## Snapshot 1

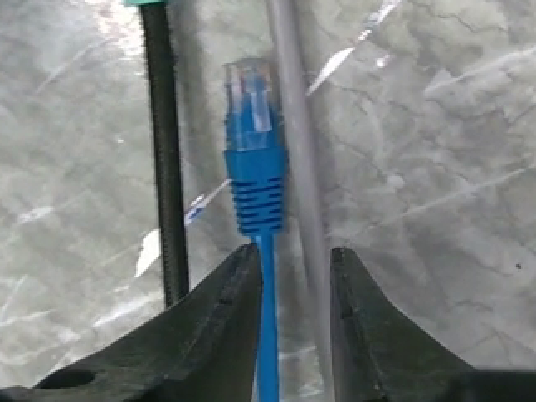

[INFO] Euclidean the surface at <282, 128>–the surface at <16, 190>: 3.0 inches
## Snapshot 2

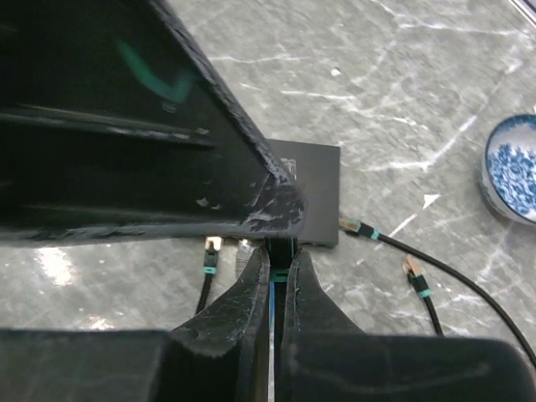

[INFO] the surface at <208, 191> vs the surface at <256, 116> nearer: the surface at <208, 191>
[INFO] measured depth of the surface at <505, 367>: 1.2 inches
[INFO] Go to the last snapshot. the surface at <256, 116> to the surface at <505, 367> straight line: 16.5 inches
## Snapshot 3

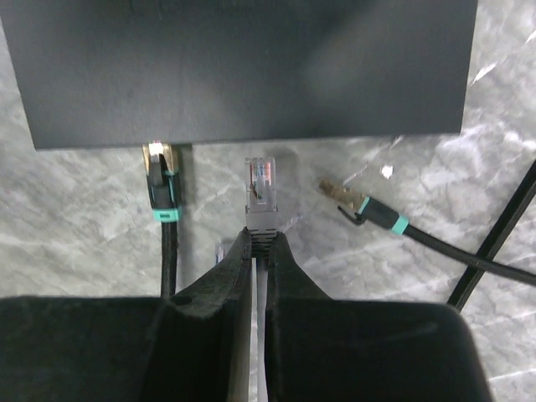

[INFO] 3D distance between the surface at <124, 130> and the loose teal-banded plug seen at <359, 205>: 3.8 inches
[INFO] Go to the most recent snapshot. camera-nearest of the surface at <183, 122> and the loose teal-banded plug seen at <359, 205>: the surface at <183, 122>
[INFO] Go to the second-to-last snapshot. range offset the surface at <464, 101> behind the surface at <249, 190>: 14.1 inches
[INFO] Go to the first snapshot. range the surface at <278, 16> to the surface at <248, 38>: 0.6 inches
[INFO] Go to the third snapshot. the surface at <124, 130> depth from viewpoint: 4.7 inches
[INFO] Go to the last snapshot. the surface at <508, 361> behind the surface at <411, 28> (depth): 2.9 inches
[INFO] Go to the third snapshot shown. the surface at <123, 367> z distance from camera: 1.2 inches
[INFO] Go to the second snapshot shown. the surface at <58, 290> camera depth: 14.6 inches
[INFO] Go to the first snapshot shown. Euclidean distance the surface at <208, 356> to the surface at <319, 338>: 4.0 inches
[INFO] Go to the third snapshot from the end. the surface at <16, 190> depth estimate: 7.3 inches
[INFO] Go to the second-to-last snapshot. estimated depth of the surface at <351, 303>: 15.2 inches
